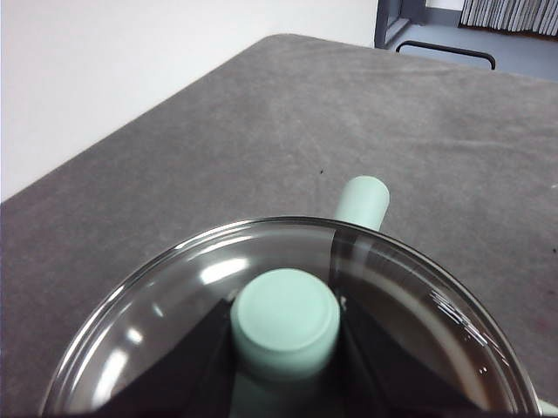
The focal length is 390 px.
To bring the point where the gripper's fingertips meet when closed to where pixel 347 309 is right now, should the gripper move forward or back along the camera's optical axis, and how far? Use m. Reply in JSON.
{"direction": "back", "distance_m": 0.018}

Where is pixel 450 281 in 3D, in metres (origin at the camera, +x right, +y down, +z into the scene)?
(0.068, 0.030, 0.164)

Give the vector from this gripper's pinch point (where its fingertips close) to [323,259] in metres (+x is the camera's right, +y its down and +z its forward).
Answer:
(0.017, -0.006, 0.058)

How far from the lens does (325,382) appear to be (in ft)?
0.35

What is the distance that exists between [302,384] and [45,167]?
18.66 inches

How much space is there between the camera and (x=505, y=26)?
274.4 centimetres

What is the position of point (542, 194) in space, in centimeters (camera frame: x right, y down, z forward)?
(27.6, -1.6, 42.7)

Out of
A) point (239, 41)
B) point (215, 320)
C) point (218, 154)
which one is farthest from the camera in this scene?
point (239, 41)

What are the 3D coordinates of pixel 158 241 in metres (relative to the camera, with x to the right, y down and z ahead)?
(-0.125, 0.032, 0.390)

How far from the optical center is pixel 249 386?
0.11 meters

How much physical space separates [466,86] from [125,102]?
1.634 feet

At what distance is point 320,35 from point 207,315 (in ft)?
3.20

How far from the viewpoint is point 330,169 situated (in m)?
0.47

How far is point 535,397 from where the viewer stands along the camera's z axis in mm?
129

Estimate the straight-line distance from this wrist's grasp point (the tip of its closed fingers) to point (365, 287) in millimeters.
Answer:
62

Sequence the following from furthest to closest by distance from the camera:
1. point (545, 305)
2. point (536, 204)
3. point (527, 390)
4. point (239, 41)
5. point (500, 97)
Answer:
point (239, 41)
point (500, 97)
point (536, 204)
point (545, 305)
point (527, 390)

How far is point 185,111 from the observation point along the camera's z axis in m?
0.57

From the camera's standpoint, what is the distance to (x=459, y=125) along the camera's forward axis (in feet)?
1.73

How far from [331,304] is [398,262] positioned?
0.07 meters

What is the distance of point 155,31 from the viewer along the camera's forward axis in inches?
21.35

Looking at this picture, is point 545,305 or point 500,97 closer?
point 545,305

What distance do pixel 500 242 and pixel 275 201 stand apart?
22.5 centimetres

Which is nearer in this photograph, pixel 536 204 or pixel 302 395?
pixel 302 395

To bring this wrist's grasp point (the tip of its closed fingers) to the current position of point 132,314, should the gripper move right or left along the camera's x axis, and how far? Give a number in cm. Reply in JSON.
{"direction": "left", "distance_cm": 6.3}

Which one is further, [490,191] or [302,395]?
[490,191]

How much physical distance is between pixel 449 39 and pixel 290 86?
2568 millimetres

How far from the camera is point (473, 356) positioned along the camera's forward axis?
0.486ft
